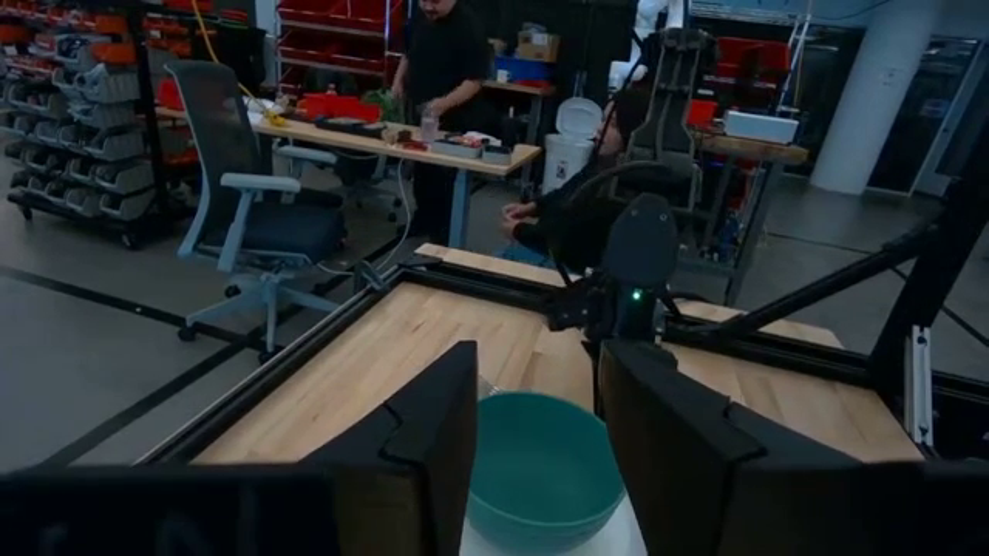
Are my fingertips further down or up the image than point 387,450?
Up.
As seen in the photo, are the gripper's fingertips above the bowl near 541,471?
Yes.
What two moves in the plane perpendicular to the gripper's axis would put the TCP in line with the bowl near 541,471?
Right by 0.029 meters, down by 0.264 meters.
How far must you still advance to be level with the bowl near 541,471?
0.275 meters.
